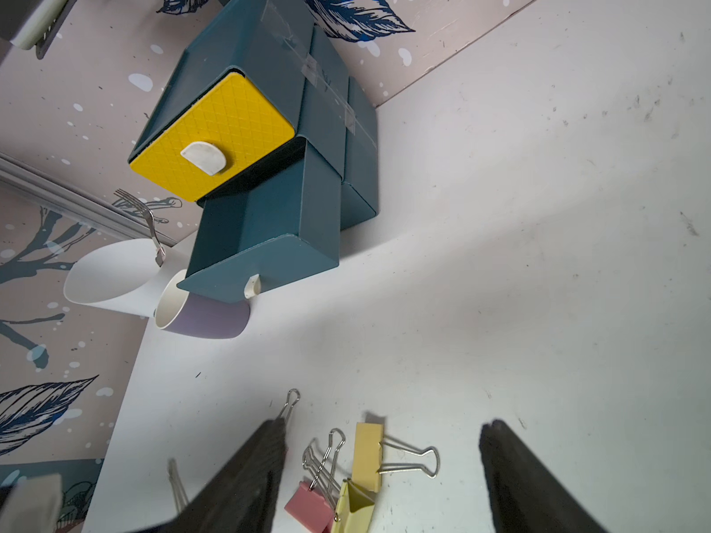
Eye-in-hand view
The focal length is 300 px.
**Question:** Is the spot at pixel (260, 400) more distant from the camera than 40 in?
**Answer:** nope

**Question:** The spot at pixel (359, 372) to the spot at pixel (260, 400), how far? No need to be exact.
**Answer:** approximately 6 in

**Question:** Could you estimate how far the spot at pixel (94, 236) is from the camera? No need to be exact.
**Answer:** approximately 29 in

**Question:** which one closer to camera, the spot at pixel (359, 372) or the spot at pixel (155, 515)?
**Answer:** the spot at pixel (359, 372)

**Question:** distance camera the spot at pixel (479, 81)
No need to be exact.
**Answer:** approximately 16 in

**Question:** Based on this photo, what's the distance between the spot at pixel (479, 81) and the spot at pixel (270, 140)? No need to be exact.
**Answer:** approximately 12 in

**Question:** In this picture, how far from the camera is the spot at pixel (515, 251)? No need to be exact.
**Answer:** approximately 11 in

